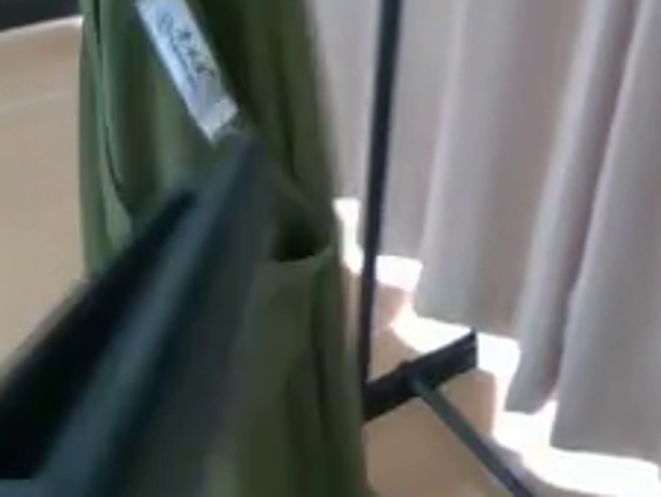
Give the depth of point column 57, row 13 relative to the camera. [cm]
204.7 centimeters.
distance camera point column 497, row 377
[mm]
That's 1274 millimeters.
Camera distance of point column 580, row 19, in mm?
928 millimeters or so.
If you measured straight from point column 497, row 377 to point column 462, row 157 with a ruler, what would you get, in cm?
Somewhere around 32.0 centimeters.
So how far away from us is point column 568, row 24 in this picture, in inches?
Estimated at 38.5 inches.
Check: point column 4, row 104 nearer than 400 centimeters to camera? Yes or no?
yes
